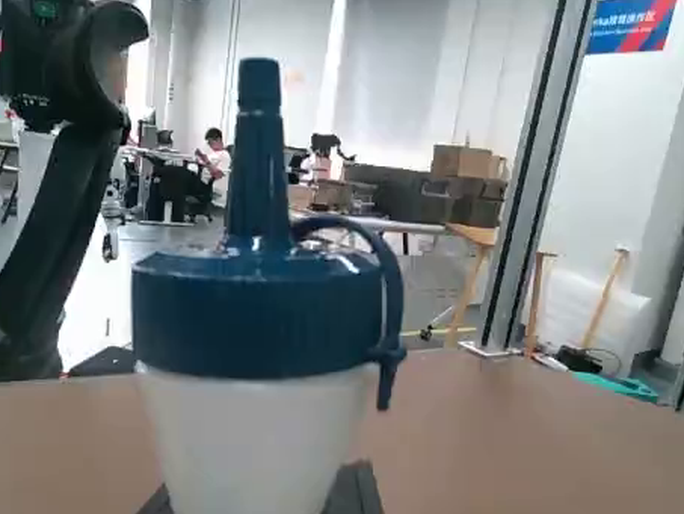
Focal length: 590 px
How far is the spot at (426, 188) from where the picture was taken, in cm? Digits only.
272

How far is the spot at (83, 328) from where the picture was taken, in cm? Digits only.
247

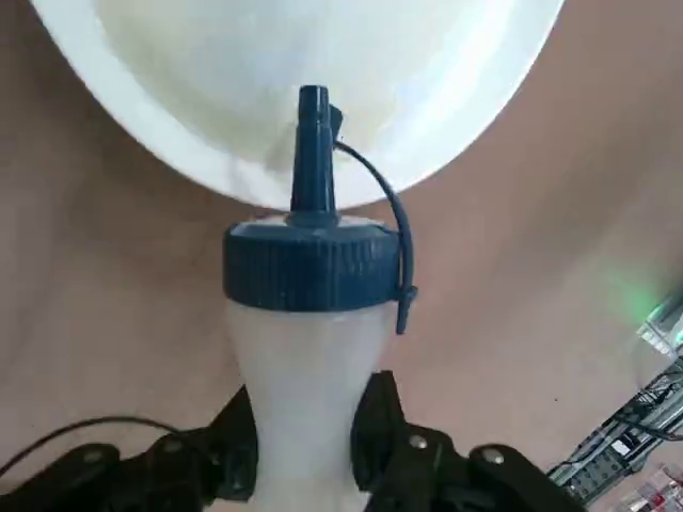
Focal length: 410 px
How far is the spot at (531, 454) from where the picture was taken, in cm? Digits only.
62

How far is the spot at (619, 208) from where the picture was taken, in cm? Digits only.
32

